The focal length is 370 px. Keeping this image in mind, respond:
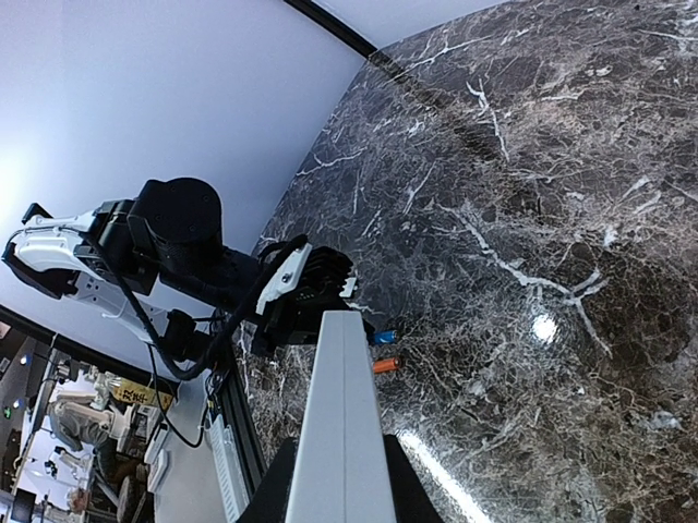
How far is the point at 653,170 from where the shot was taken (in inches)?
7.16

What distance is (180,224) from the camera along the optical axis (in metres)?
0.244

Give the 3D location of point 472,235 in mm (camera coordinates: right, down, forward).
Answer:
(115, -23, 307)

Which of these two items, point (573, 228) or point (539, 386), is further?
point (573, 228)

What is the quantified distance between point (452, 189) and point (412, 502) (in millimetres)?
333

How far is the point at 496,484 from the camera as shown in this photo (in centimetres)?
19.1

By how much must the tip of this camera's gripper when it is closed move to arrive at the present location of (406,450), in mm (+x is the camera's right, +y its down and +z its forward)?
(52, 94, 170)

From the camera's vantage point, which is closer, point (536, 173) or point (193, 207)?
point (193, 207)

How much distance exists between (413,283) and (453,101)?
0.242 metres

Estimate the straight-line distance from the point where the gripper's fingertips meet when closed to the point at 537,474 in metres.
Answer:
0.158

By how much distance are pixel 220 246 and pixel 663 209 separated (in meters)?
0.318

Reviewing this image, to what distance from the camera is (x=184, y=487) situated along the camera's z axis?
592 millimetres

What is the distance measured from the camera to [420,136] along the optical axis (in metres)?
0.449

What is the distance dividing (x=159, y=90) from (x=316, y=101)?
366 mm

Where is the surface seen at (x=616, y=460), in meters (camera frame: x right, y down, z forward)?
(0.147, 0.104, 0.140)

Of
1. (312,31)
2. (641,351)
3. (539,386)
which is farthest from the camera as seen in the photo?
(312,31)

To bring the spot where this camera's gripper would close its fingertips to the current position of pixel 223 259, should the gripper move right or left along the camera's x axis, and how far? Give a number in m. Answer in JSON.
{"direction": "left", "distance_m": 0.099}

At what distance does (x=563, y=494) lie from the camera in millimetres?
154

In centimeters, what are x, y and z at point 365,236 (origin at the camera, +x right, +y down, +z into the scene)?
(3.3, -3.1, 45.4)

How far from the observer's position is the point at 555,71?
0.290m

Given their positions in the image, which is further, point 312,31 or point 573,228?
point 312,31

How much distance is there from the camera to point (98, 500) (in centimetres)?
255.6

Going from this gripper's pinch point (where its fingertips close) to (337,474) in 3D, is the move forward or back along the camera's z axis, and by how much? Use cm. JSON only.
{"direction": "back", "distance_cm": 2.7}

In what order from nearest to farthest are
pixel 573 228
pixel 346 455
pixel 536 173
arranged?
1. pixel 346 455
2. pixel 573 228
3. pixel 536 173

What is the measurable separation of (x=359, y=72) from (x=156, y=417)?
3.653 ft

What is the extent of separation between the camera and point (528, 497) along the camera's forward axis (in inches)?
6.70

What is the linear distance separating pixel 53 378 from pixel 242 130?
93.3 centimetres
